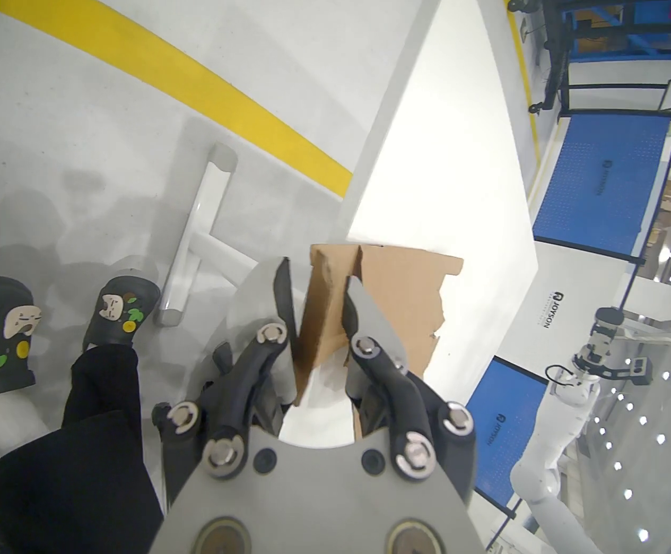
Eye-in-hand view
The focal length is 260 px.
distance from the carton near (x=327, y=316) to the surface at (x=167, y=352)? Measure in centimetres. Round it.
74
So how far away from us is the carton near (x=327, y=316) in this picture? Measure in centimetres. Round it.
13
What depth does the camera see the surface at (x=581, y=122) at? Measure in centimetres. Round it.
277
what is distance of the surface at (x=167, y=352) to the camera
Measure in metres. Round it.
0.67
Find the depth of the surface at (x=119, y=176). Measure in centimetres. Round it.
50
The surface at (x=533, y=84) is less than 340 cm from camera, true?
Yes.
